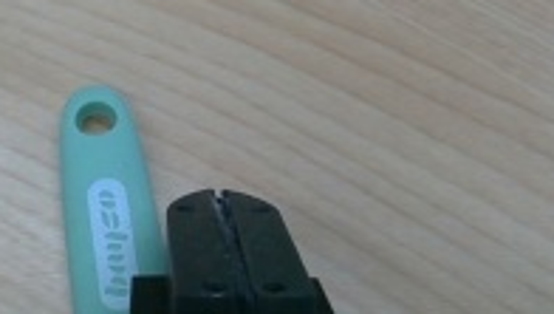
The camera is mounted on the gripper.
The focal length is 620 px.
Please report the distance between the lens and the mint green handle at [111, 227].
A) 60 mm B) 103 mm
B
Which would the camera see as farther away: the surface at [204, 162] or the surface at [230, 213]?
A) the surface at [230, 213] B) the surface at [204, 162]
B
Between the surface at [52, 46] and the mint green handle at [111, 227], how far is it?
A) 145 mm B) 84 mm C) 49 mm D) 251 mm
C
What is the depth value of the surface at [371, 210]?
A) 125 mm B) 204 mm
A
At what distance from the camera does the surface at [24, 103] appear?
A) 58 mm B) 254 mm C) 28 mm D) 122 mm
D
